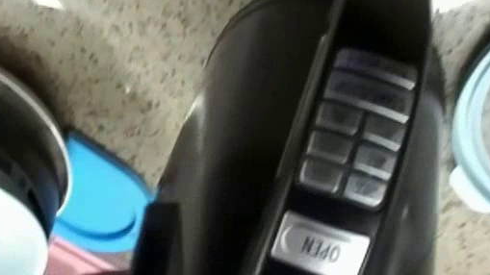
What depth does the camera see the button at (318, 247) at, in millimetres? 237 millimetres
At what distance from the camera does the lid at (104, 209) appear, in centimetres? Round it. 58 centimetres
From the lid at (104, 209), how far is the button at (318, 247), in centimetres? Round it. 37 centimetres
